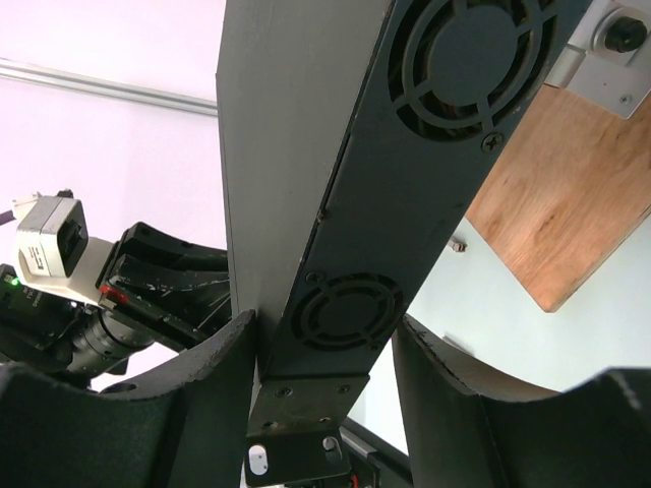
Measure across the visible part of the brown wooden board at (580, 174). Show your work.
Actual span ≈ 16.9 cm
Opposite edges: (518, 278), (616, 116)
Span in pixels = √((616 - 518)² + (278 - 116)²) = 189 px
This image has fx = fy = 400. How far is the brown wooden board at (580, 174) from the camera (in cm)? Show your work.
Depth = focal length · actual span / span in pixels = 400 · 16.9 / 189 = 35.8 cm
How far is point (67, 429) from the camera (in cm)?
4.3
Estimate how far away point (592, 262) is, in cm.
34.6
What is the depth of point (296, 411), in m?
0.158
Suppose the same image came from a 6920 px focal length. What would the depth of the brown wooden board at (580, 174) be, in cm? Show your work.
Depth = focal length · actual span / span in pixels = 6920 · 16.9 / 189 = 618.8 cm
